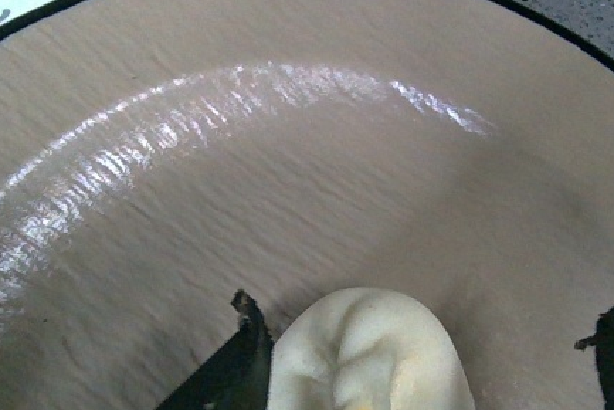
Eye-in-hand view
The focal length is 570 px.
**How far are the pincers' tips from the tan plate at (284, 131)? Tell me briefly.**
Around 3.0 in to the tan plate at (284, 131).

